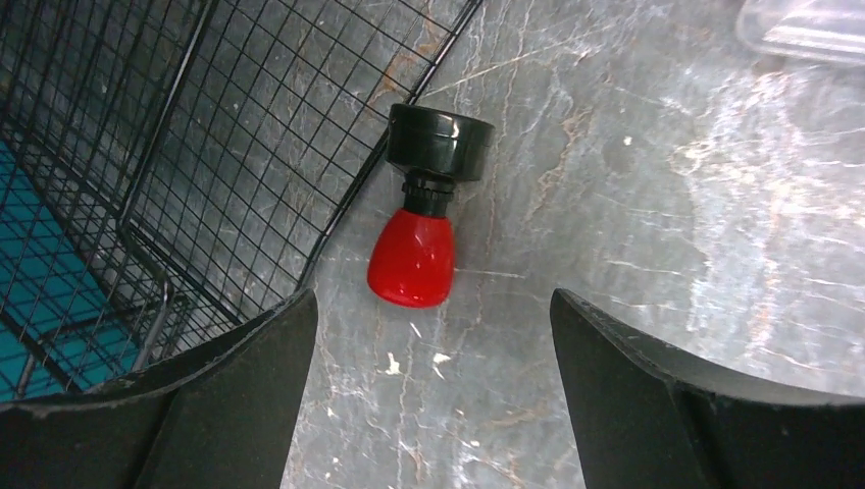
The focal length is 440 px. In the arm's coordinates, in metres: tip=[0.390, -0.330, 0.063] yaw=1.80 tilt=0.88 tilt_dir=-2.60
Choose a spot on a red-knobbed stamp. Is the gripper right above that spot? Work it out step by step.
Red-knobbed stamp: at (413, 256)
Spot straight below the gripper: (474, 281)
Offset right in the image ~ -0.015 m
Offset up in the image ~ 0.013 m
Image right, in the arm's axes = (cos(yaw), sin(yaw)) = (cos(1.80), sin(1.80)) = (-0.227, 0.974)
Image up, in the arm's axes = (-sin(yaw), cos(yaw)) = (-0.974, -0.227)
Move = offset right * image right + offset up * image up = -0.015 * (-0.227, 0.974) + 0.013 * (-0.974, -0.227) = (-0.009, -0.018) m
Target = tip + move = (0.390, -0.330) + (-0.009, -0.018) = (0.381, -0.348) m
Distance to move = sqrt((-0.009)**2 + (-0.018)**2) = 0.02012 m
Lined up (within 0.02 m)? 0.02012 >= 0.02, so no
